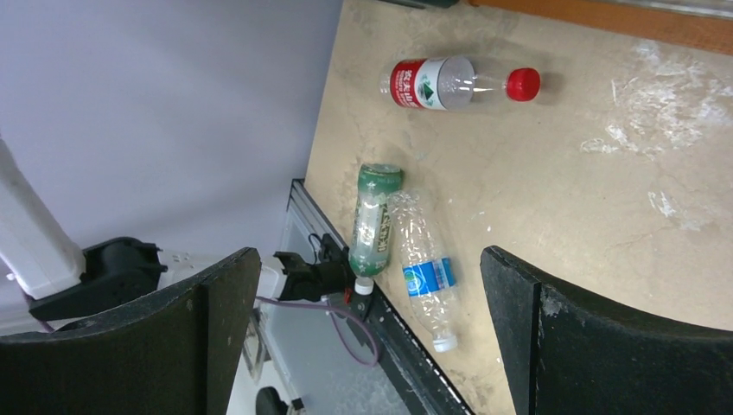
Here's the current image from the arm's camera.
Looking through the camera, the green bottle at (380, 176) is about fifty-five centimetres away.
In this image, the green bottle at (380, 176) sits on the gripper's right.
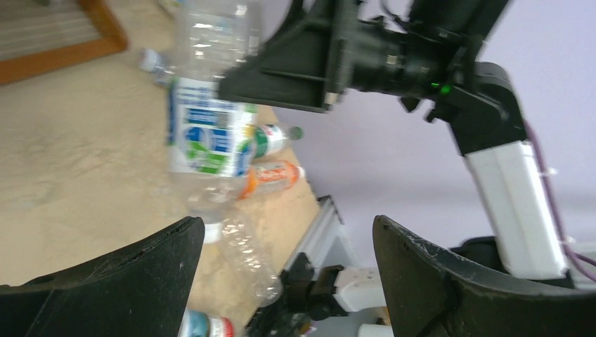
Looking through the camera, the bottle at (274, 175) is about fifty-nine centimetres away.
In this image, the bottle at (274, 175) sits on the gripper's left.
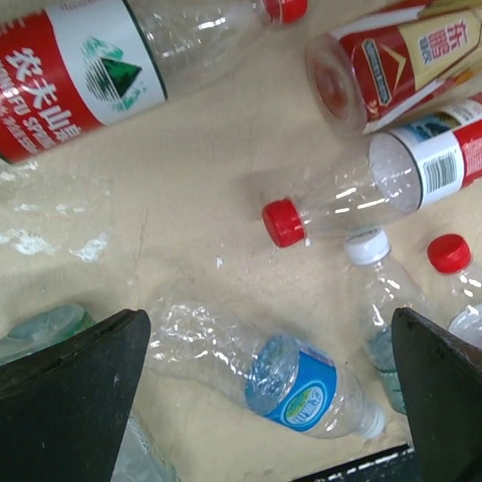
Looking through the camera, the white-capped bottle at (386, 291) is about thirty-three centimetres away.
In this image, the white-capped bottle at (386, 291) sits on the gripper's right.
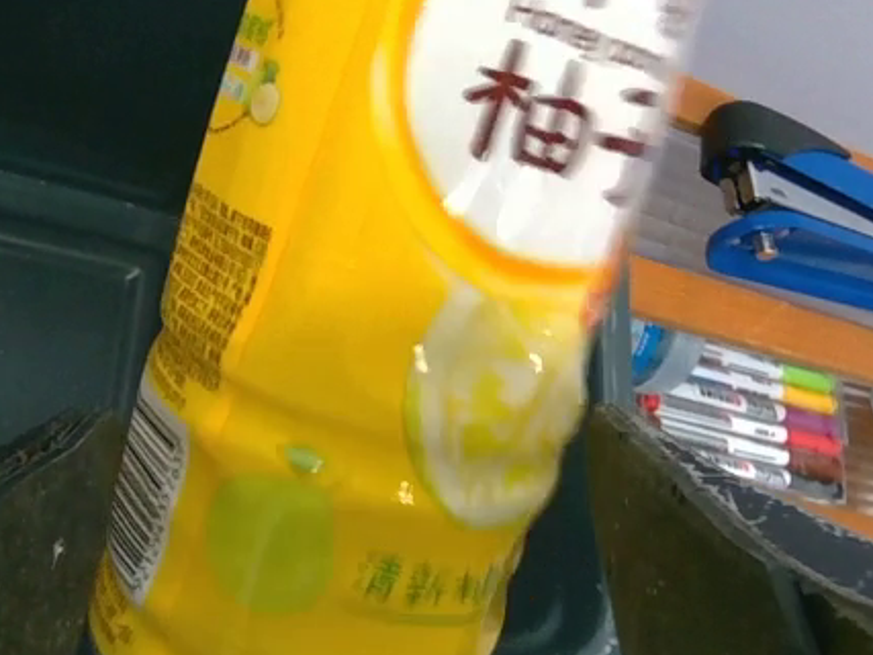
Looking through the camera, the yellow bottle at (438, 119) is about twelve centimetres away.
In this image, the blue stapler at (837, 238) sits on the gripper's right.
